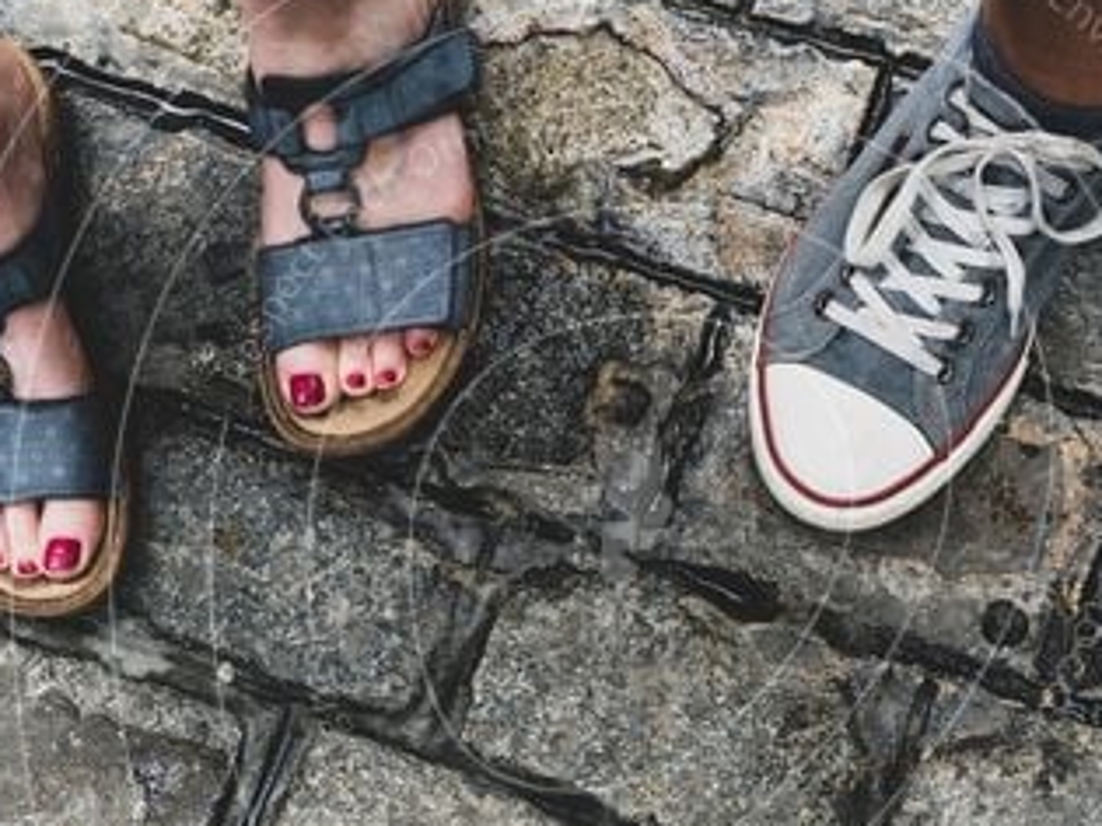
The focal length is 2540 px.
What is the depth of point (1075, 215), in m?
1.05
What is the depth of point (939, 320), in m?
1.04
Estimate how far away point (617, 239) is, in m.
1.09
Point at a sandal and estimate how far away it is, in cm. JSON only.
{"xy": [369, 260], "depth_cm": 105.0}
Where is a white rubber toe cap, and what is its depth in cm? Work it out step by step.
Position in the image: (834, 446)
Edge pixels: (757, 400), (911, 495)
Size in the image = √((911 − 757)² + (495 − 400)²) = 181 px
Real size ≈ 7.4 cm
Distance = focal length × real size / size in the image = 2540 × 7.4 / 181 = 103.8 cm
